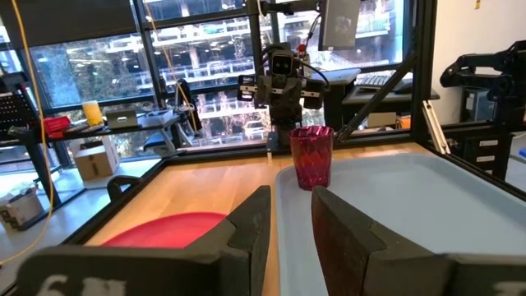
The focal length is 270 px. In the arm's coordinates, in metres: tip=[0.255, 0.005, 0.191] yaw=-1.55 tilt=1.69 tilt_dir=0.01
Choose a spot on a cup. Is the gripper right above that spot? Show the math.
Cup: at (311, 138)
Going straight down, the gripper lands: below the picture
Gap right in the picture ≈ 0.067 m
Gap up in the picture ≈ 0.397 m
Picture right, in the arm's axes = (cos(yaw), sin(yaw)) = (cos(-1.55), sin(-1.55)) = (0.021, -1.000)
Picture up, in the arm's axes = (-sin(yaw), cos(yaw)) = (1.000, 0.021)
Move = gap right * picture right + gap up * picture up = 0.067 * (0.021, -1.000) + 0.397 * (1.000, 0.021) = (0.398, -0.059) m
Target = tip + move = (0.255, 0.005) + (0.398, -0.059) = (0.653, -0.054) m
Length of the move = sqrt(0.398^2 + (-0.059)^2) = 0.402 m
Lined up (within 0.02 m)? 0.402 >= 0.02, so no
